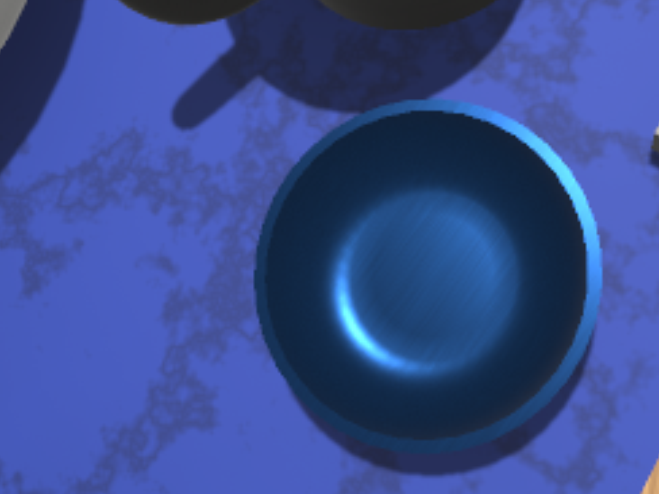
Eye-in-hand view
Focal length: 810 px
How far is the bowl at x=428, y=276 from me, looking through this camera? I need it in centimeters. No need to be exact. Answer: About 21cm from the camera.
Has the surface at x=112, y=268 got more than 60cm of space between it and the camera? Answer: no
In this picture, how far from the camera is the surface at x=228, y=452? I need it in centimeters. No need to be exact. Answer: It's roughly 22cm from the lens.
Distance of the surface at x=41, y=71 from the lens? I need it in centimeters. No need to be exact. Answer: Roughly 26cm.
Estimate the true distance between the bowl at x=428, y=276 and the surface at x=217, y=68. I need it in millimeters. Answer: Best guess: 90mm.
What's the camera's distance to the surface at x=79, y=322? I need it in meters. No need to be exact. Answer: The surface at x=79, y=322 sits about 0.24m away.
